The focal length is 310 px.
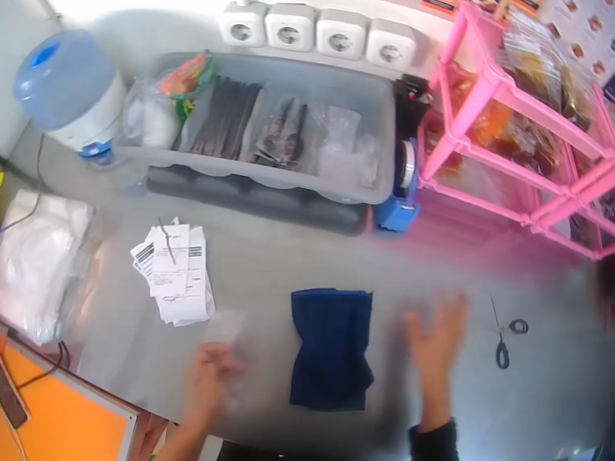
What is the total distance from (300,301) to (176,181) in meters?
0.379

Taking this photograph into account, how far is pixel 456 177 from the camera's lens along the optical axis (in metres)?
0.607

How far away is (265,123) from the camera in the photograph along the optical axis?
22.23 inches

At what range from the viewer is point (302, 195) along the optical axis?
1.970ft

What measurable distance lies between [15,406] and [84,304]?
29.9cm

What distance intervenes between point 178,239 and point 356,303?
0.317 metres

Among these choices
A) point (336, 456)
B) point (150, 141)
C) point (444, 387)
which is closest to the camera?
point (444, 387)

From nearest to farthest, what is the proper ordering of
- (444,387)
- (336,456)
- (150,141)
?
(444,387) → (336,456) → (150,141)

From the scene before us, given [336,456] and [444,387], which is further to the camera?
[336,456]

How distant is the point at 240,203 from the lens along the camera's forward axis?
0.653 m

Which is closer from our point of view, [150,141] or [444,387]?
[444,387]

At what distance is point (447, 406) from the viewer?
0.364 meters

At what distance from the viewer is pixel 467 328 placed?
1.411ft

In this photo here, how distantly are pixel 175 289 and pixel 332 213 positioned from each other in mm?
333

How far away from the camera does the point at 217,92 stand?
0.588m

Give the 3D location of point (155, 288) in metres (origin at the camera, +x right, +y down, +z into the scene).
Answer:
(-0.247, 0.095, 0.459)

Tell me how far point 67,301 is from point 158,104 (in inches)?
17.19

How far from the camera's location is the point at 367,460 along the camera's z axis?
460 millimetres

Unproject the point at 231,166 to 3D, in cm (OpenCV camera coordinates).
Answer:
(-13.0, -11.4, 52.4)

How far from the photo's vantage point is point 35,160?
58.0 cm

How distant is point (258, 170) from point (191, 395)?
0.372 m

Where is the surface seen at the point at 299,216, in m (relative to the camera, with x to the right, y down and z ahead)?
(-0.017, -0.029, 0.640)
